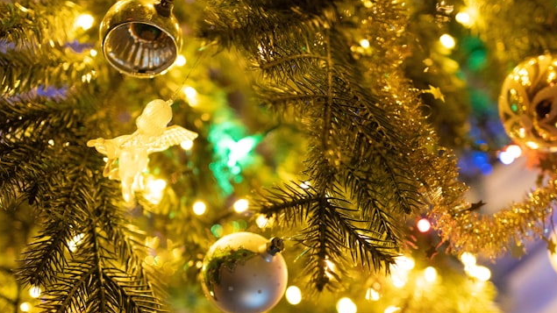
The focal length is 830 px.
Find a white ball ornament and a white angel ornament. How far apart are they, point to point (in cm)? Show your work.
White ball ornament: at (245, 273), depth ~ 56.3 cm
White angel ornament: at (140, 146), depth ~ 56.8 cm
Offset across the image ~ 11.2 cm
Depth offset = 56.8 - 56.3 = 0.5 cm
Straight-line distance = sqrt(offset across the image**2 + depth offset**2) = sqrt(11.2**2 + 0.5**2) = 11.2 cm
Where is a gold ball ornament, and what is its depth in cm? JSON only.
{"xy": [546, 104], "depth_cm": 61.9}
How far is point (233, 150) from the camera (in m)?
0.767
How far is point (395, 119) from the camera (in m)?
0.562
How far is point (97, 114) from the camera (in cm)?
61.5
